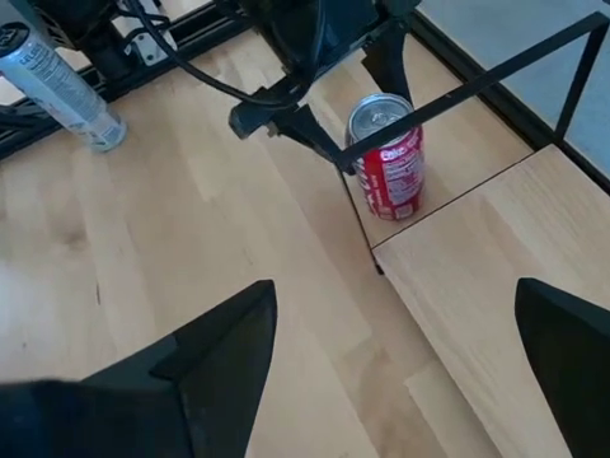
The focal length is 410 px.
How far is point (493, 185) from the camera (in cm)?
37.3
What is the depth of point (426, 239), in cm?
36.1
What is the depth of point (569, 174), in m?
0.364
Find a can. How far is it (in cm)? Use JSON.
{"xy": [18, 52], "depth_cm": 41.2}
